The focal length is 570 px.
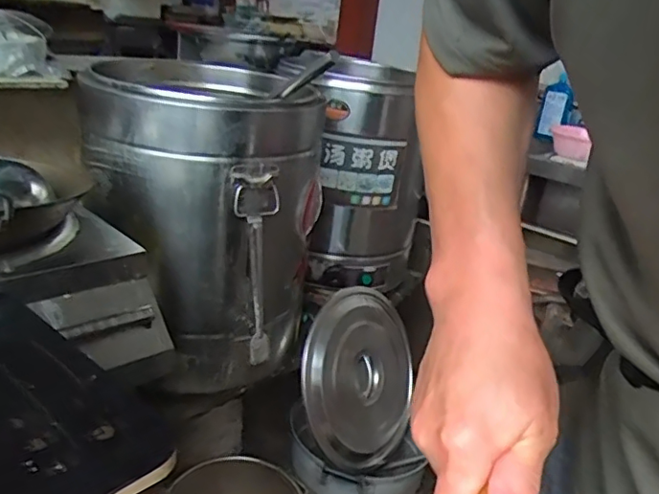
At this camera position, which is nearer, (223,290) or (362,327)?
(223,290)

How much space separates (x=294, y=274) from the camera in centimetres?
113.1

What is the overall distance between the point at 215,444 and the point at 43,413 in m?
0.854

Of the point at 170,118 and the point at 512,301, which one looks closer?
the point at 512,301

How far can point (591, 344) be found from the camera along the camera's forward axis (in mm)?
506

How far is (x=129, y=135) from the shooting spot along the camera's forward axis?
90.7 centimetres

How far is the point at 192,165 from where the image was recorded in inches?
35.63

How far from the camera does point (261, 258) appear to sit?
98.4 centimetres

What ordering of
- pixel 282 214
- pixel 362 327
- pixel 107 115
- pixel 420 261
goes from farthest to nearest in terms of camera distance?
pixel 420 261 > pixel 362 327 > pixel 282 214 > pixel 107 115

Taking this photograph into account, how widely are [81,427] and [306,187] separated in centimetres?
73.5

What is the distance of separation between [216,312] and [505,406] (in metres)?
0.791

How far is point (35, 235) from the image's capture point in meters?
0.710

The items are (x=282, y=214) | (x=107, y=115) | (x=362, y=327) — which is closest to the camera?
(x=107, y=115)

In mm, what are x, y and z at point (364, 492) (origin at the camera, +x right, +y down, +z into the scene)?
(74, 523, 1210)

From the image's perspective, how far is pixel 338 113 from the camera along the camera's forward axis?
1.296 meters

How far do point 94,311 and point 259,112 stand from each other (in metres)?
0.420

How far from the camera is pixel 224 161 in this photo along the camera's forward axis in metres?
0.916

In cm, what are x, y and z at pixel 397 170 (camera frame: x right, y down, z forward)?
(16.8, -18.9, 141.2)

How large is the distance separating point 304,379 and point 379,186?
49.7 cm

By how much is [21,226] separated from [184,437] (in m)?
0.632

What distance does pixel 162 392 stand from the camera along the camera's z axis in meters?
1.007

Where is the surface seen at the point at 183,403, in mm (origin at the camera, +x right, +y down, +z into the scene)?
(-266, 285, 1035)

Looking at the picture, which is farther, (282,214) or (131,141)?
(282,214)
